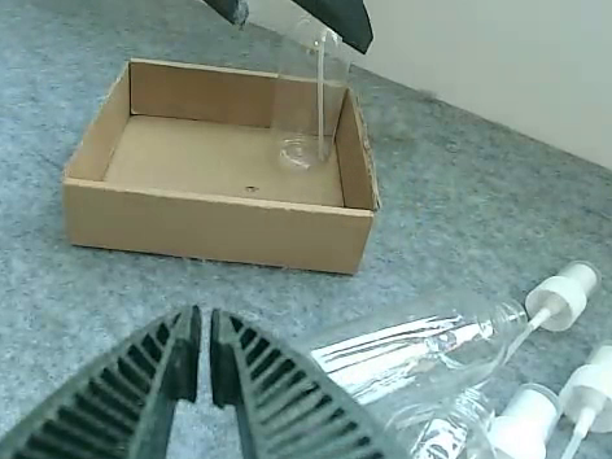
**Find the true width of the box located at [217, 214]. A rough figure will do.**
16 centimeters, roughly.

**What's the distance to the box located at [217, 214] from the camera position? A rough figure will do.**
28 centimeters, roughly.

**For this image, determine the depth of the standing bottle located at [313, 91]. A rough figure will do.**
36 centimeters or so.

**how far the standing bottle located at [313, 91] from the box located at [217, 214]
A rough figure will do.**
Looks like 12 centimeters.

